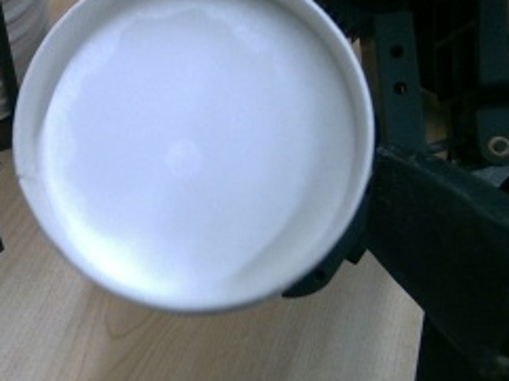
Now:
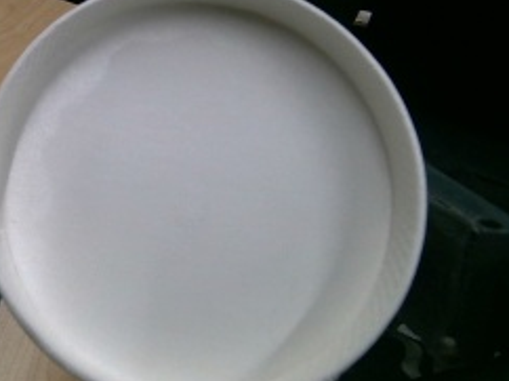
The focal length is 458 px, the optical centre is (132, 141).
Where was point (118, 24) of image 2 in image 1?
moved
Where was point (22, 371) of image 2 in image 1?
hidden
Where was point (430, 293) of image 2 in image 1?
on the gripper
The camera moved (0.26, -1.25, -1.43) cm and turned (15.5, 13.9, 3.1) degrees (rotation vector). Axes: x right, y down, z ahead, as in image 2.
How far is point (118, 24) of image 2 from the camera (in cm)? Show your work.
Match in image 1: it moved, so can't triangulate
Depth ~ 7.7 cm
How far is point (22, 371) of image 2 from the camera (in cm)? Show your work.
Match in image 1: hidden, so can't triangulate
Depth ~ 22.3 cm
